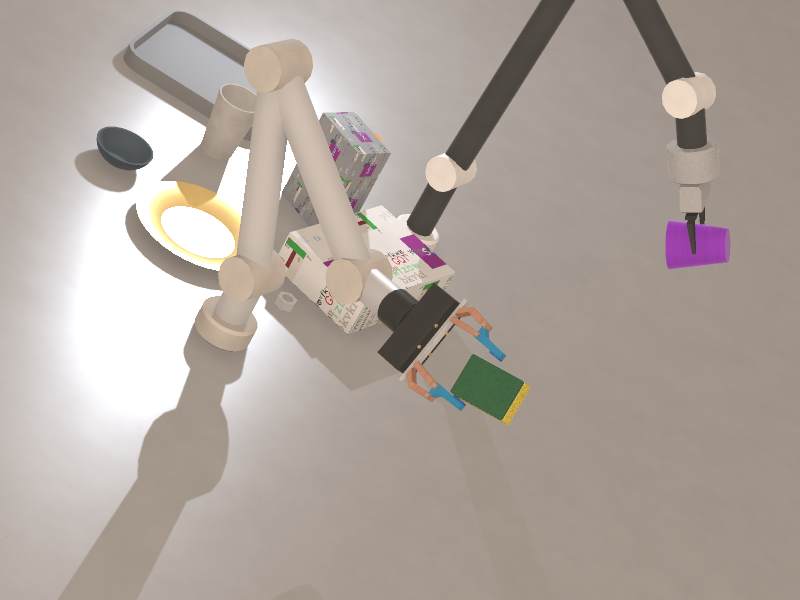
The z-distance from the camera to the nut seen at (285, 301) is 3.64 m.
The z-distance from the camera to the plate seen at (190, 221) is 3.71 m.
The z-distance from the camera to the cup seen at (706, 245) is 3.63 m.
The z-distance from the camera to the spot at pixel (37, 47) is 3.90 m.
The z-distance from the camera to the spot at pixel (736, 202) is 4.51 m.
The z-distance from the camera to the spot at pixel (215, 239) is 3.70 m.
